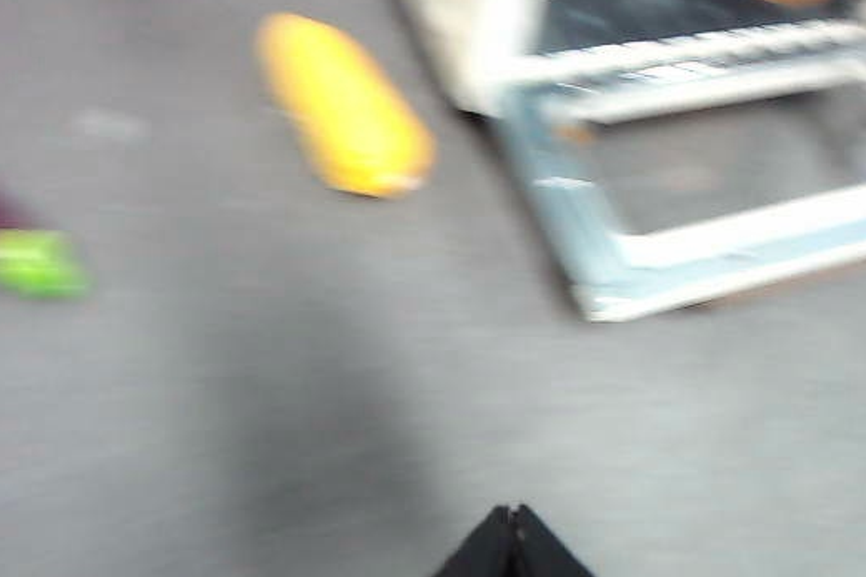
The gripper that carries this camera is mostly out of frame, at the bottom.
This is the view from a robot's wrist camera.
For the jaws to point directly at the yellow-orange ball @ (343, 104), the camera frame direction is up.
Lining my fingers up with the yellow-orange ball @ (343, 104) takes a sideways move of 9.2 cm left.
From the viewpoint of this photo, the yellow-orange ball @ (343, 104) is 41.3 cm away.
